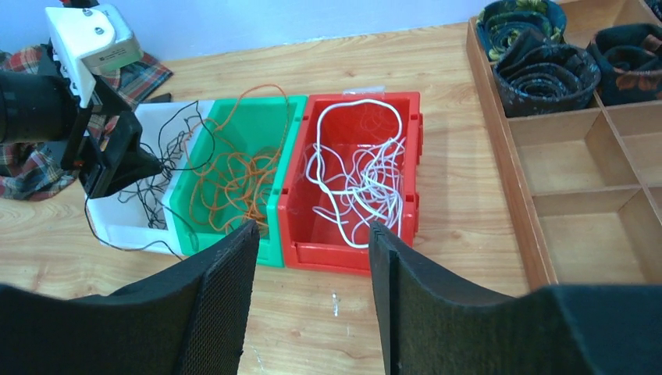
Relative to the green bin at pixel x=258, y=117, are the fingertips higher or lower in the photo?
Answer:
lower
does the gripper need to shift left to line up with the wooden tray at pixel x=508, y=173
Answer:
no
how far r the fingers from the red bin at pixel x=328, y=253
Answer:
about 167 millimetres
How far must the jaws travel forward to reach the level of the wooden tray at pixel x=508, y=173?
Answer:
about 137 millimetres
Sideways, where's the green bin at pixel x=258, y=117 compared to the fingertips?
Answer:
78 millimetres to the left
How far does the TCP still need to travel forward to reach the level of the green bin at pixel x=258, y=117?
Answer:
about 241 millimetres
